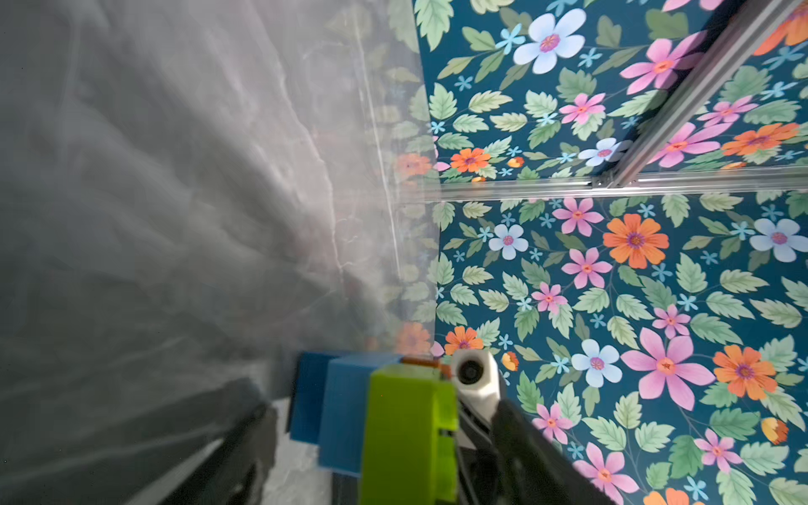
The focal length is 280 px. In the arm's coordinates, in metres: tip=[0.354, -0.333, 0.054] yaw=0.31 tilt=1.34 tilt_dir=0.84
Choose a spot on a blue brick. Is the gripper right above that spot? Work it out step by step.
Blue brick: pixel (345, 415)
Spot straight below the gripper: (310, 403)
Gap right in the image ≈ -0.007 m, after correcting for the viewing angle (in raw pixels, the point is right of the landing spot)
Gap up in the image ≈ 0.001 m
Image right, in the arm's axes = (cos(yaw), sin(yaw)) = (cos(0.31), sin(0.31)) = (0.952, 0.305)
Image up, in the arm's axes = (-sin(yaw), cos(yaw)) = (-0.305, 0.952)
Move = gap right · image right + gap up · image up = -0.007 · (0.952, 0.305) + 0.001 · (-0.305, 0.952) = (-0.007, -0.001) m
Target = tip + move = (0.354, -0.333) + (-0.007, -0.001) = (0.347, -0.334) m
Length of the move = √((-0.007)² + (-0.001)²) = 0.007 m
Lined up (within 0.02 m)? 0.007 < 0.02, so yes
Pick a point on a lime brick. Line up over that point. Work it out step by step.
Lime brick: pixel (406, 433)
Spot straight below the gripper: (310, 403)
Gap right in the image ≈ -0.024 m, after correcting for the viewing angle (in raw pixels, the point is right of the landing spot)
Gap up in the image ≈ 0.009 m, after correcting for the viewing angle (in raw pixels, the point is below the landing spot)
Image right, in the arm's axes = (cos(yaw), sin(yaw)) = (cos(0.31), sin(0.31)) = (0.952, 0.305)
Image up, in the arm's axes = (-sin(yaw), cos(yaw)) = (-0.305, 0.952)
Move = gap right · image right + gap up · image up = -0.024 · (0.952, 0.305) + 0.009 · (-0.305, 0.952) = (-0.026, 0.001) m
Target = tip + move = (0.354, -0.333) + (-0.026, 0.001) = (0.328, -0.332) m
Length of the move = √((-0.026)² + 0.001²) = 0.026 m
Lined up before moving (within 0.02 m)? 0.026 ≥ 0.02, so no
